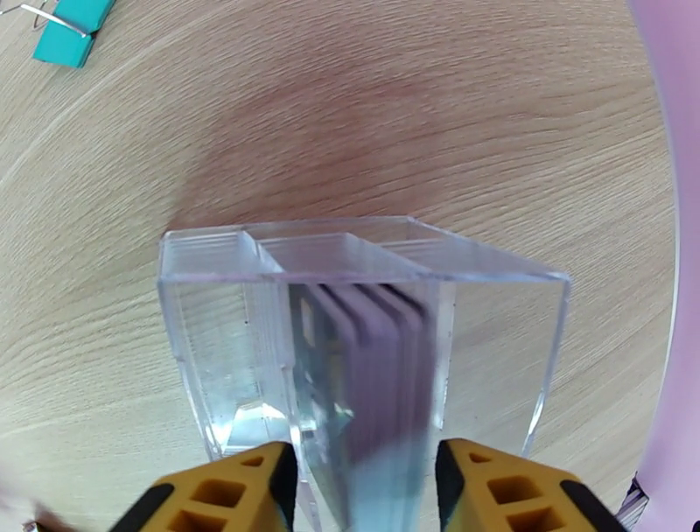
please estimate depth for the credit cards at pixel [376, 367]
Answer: Around 7.6 centimeters
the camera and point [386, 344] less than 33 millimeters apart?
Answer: No
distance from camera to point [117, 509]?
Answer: Around 16.4 centimeters
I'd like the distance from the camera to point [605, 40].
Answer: Around 11.8 centimeters
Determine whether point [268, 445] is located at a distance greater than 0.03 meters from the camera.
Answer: Yes
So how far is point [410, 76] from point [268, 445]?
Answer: Around 12.5 centimeters
